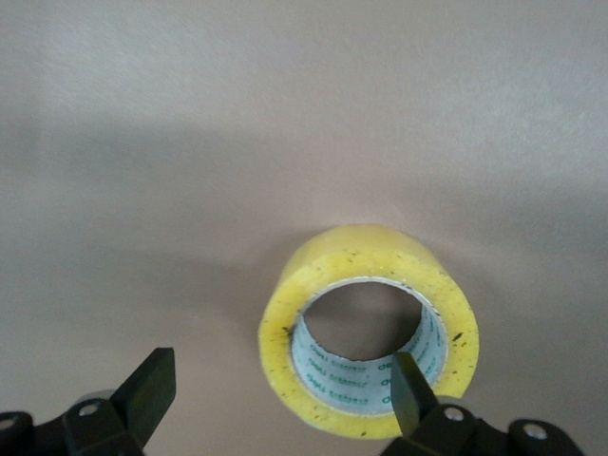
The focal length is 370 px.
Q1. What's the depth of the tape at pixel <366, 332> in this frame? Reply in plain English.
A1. Looking through the camera, the tape at pixel <366, 332> is about 9.3 inches away.

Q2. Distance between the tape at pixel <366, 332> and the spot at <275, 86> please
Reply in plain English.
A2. The real-world distance between the tape at pixel <366, 332> and the spot at <275, 86> is approximately 6.2 inches.

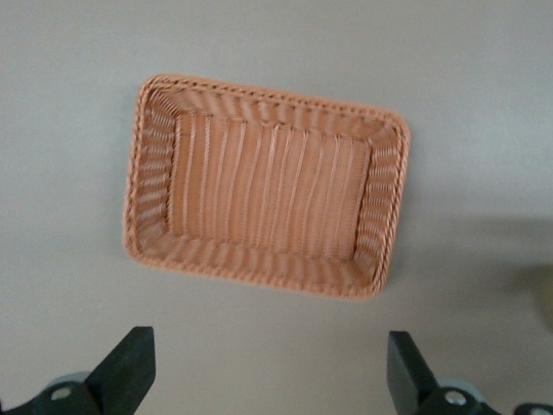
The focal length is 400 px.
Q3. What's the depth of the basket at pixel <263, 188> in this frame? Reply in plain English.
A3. Looking through the camera, the basket at pixel <263, 188> is about 22.0 inches away.

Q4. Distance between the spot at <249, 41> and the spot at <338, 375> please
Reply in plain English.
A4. The real-world distance between the spot at <249, 41> and the spot at <338, 375> is approximately 19.7 inches.

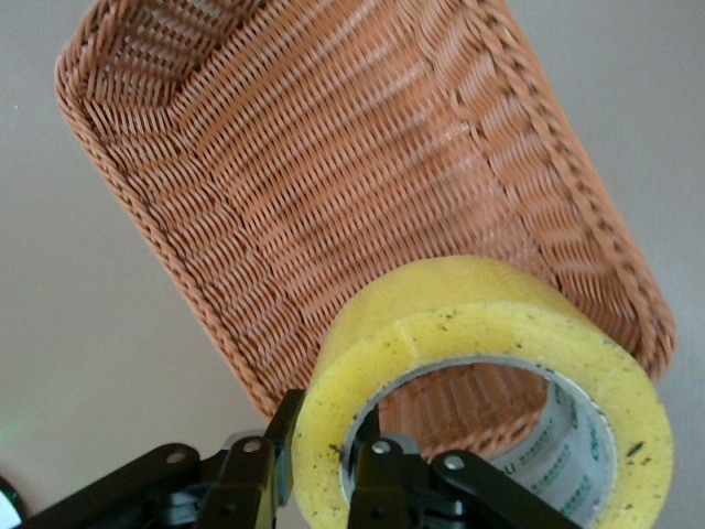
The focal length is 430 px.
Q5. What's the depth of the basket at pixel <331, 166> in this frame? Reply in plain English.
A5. Looking through the camera, the basket at pixel <331, 166> is about 11.5 inches away.

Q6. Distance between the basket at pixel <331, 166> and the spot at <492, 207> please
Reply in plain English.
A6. The real-world distance between the basket at pixel <331, 166> and the spot at <492, 207> is approximately 4.4 inches.

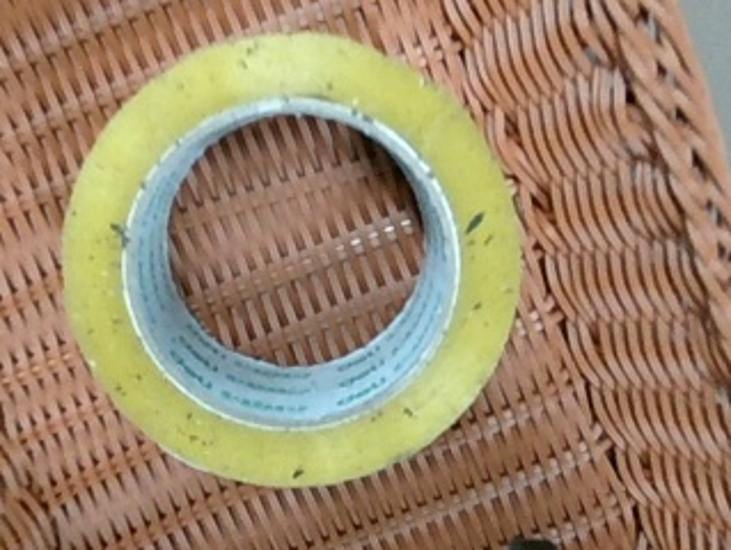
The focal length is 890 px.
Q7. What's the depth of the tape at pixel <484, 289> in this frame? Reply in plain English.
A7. Looking through the camera, the tape at pixel <484, 289> is about 8.7 inches away.

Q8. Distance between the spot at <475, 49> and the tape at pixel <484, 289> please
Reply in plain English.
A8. The real-world distance between the spot at <475, 49> and the tape at pixel <484, 289> is approximately 3.1 inches.

